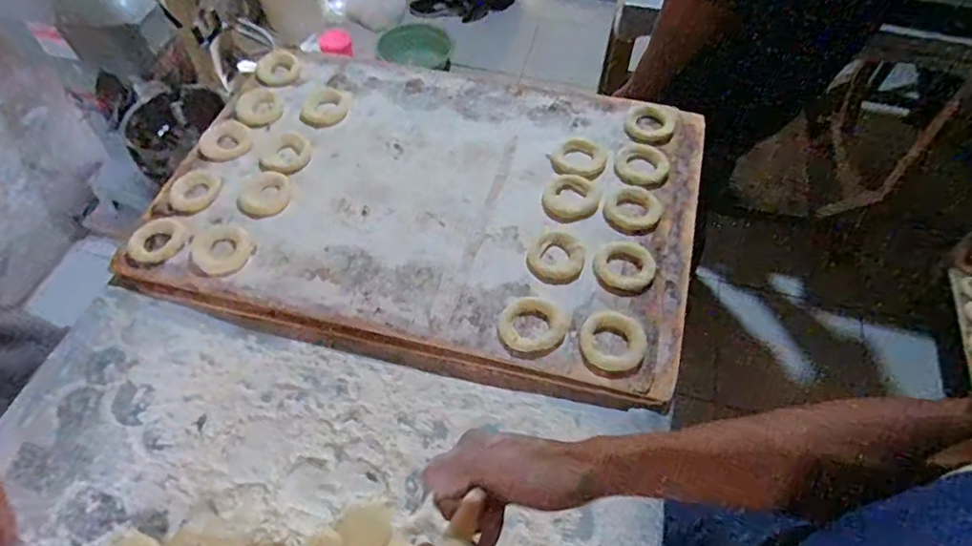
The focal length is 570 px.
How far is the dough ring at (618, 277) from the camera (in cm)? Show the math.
Edge pixels: (592, 267), (656, 267)
Actual size ≈ 6.8 cm
Size in pixels = 656 - 592 = 64 px
Depth = focal length · actual size / size in pixels = 570 · 6.8 / 64 = 60.6 cm
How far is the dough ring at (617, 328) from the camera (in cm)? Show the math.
Edge pixels: (578, 342), (647, 342)
Actual size ≈ 6.8 cm
Size in pixels = 647 - 578 = 69 px
Depth = focal length · actual size / size in pixels = 570 · 6.8 / 69 = 56.2 cm
